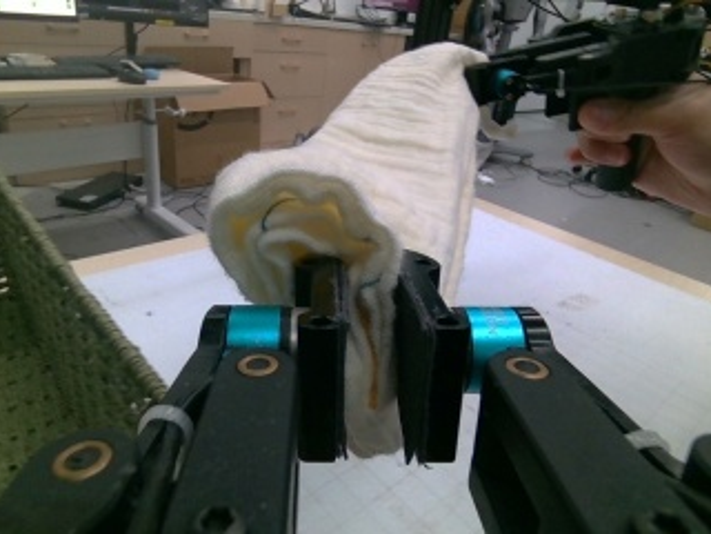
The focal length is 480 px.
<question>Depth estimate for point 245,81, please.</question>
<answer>103.8 in</answer>
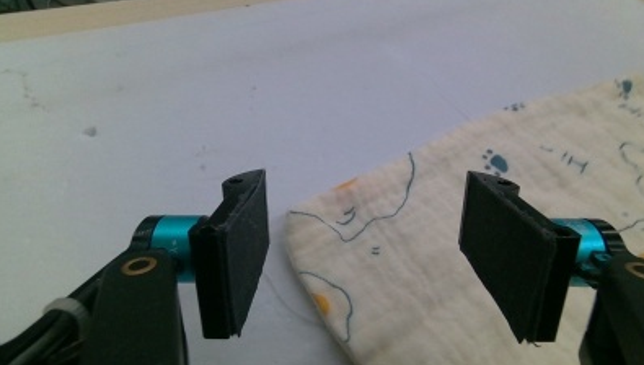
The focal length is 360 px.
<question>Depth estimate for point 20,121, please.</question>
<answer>6.8 in</answer>
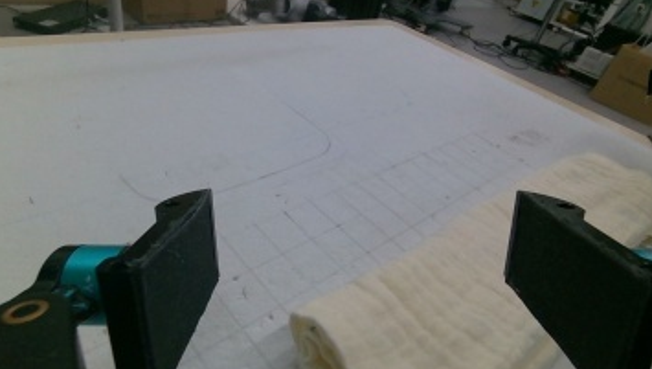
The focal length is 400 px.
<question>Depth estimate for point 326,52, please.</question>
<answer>17.9 in</answer>
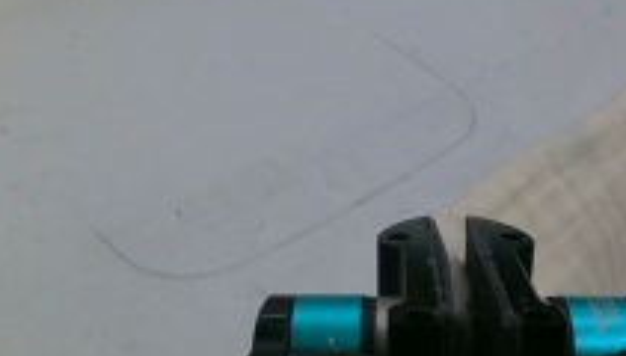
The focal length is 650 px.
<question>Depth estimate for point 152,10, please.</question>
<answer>11.5 in</answer>
